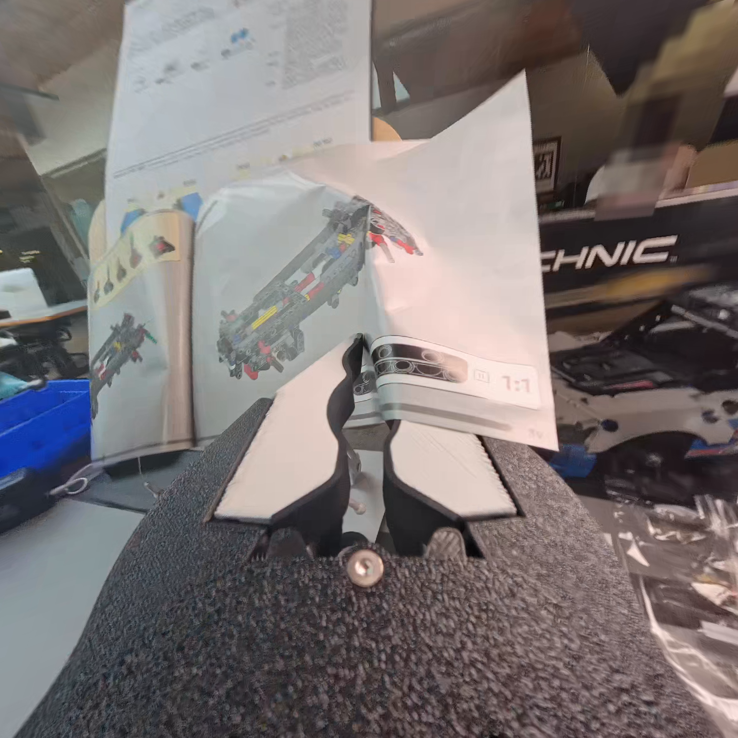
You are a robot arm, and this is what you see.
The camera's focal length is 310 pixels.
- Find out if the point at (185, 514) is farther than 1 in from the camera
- Yes
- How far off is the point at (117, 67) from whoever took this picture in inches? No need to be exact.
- Approx. 138 in
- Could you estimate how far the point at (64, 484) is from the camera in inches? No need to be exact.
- Approx. 20 in
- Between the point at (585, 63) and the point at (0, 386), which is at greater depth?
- The point at (585, 63)
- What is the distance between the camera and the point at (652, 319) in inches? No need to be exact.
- Approx. 8 in
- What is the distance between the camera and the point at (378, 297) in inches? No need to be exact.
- Approx. 5 in
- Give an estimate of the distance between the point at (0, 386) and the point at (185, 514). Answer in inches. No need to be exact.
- Approx. 106 in
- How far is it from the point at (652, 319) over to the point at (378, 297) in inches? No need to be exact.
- Approx. 8 in
